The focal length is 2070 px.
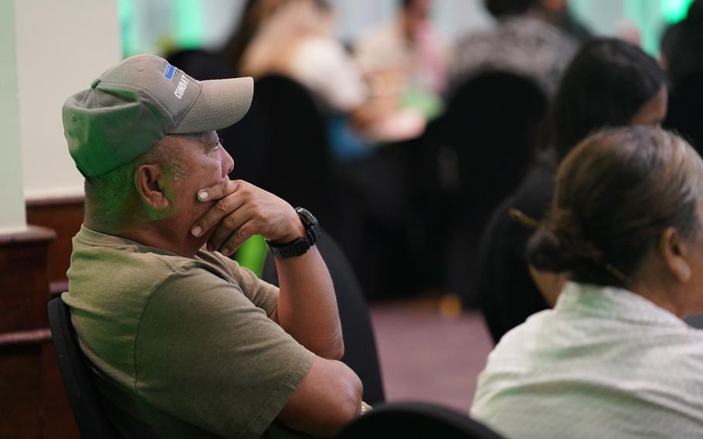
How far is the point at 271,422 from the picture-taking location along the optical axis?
3039mm

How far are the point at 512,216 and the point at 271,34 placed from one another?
5947 millimetres

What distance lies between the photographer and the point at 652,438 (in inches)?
109

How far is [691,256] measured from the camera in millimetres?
3031

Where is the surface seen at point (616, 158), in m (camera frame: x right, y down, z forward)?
(0.38, -0.09, 2.95)

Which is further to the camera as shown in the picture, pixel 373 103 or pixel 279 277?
pixel 373 103

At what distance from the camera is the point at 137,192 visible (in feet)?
10.3

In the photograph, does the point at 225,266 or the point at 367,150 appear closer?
the point at 225,266

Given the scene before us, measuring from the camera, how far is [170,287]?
118 inches

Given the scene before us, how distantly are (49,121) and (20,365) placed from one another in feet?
2.72

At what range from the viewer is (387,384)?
314 inches

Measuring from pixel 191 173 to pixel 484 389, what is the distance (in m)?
0.56

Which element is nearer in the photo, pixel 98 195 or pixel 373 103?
pixel 98 195

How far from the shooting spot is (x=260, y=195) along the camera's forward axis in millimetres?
3369

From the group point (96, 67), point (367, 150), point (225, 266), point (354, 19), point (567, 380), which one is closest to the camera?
point (567, 380)

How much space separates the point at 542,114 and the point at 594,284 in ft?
21.5

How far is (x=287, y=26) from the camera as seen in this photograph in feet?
35.0

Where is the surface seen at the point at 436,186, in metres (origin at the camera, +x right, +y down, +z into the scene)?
(0.44, -0.17, 10.70)

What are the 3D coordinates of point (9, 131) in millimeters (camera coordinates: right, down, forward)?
(-667, -171, 4051)

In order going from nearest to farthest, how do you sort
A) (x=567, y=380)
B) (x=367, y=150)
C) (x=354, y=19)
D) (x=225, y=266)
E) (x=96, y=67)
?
(x=567, y=380) < (x=225, y=266) < (x=96, y=67) < (x=367, y=150) < (x=354, y=19)

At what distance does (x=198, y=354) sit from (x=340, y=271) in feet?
4.39

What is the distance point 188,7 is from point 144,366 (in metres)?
12.0

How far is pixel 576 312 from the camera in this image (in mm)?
2953
